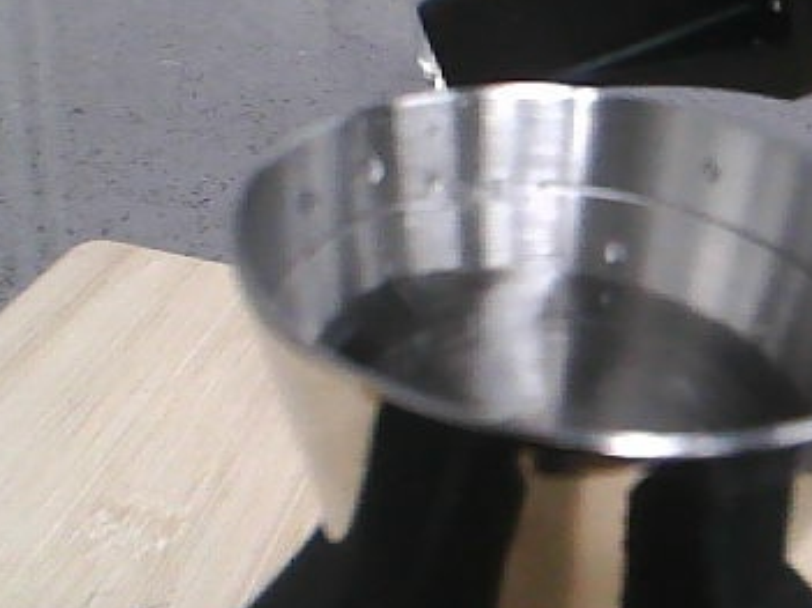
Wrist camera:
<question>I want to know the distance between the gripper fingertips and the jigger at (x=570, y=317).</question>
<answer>1.0 inches</answer>
